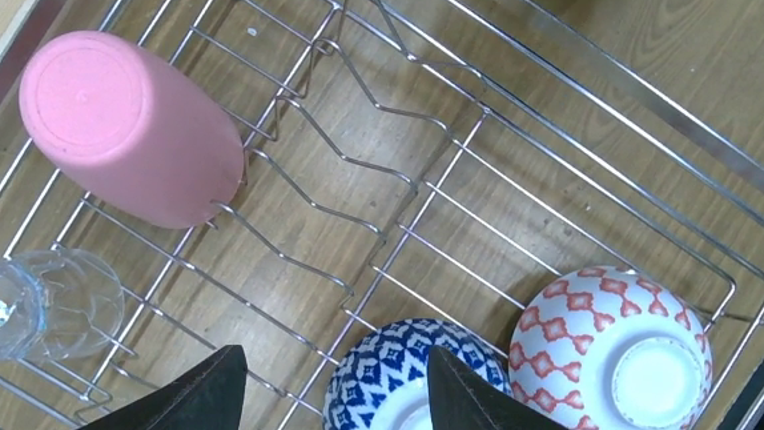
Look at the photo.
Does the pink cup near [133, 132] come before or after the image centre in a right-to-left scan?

after

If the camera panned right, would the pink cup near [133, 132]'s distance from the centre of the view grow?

yes

